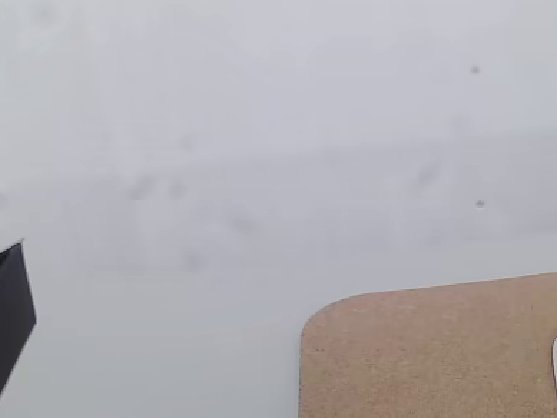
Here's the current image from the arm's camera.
A string stretched from the point at (413,188) to the point at (370,63) would measure 14.4 centimetres.
Of the two, the point at (345,169) and the point at (282,285), the farther is the point at (345,169).
Comparing the point at (254,229) and the point at (391,411), the smaller distance from the camera belongs to the point at (391,411).
The point at (172,70) sits 73.5 centimetres from the camera.
Measured point to point, the point at (391,411) and the point at (345,169) are 42.6 centimetres apart.
In camera coordinates, the point at (370,63) has a depth of 72.3 centimetres.
